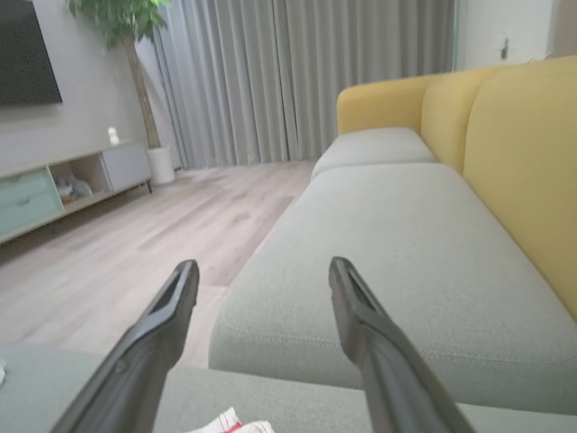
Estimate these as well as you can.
How far is the point at x=0, y=65 from me, looking through this camera? (Unit: m)
1.96 m

How far is the point at x=44, y=243 from me, looking through this camera? (Unit: m)
1.99 m

How far is the point at x=501, y=416 from me, looking through this camera? (Unit: m)
0.32 m

